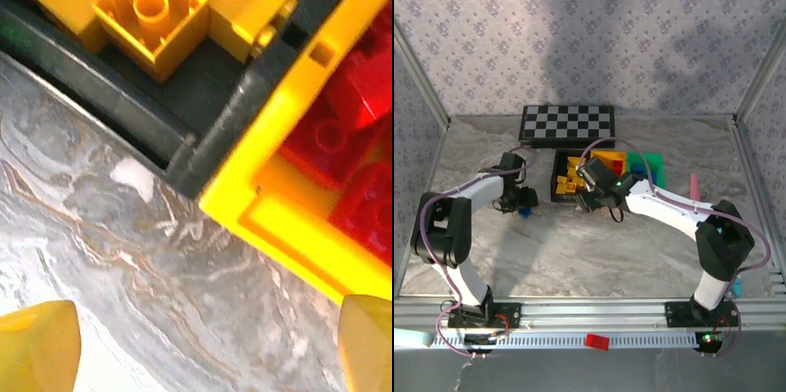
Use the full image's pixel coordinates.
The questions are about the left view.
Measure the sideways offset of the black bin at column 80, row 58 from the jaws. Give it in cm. Looks like 4.6 centimeters left.
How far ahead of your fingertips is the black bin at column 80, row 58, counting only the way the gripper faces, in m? 0.096 meters along the approach axis.
